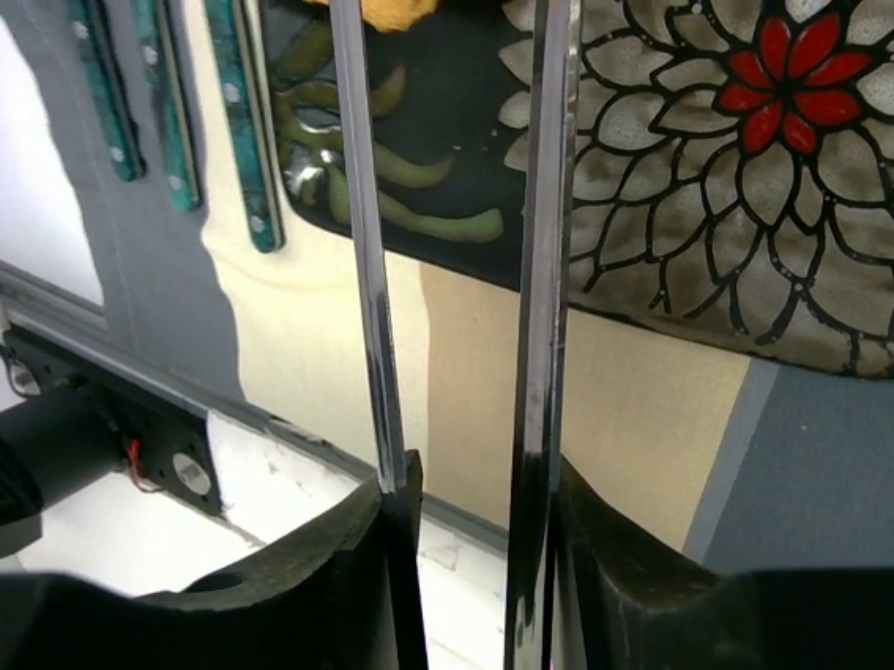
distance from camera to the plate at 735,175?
14.5 cm
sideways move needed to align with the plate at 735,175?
Right by 6.0 cm
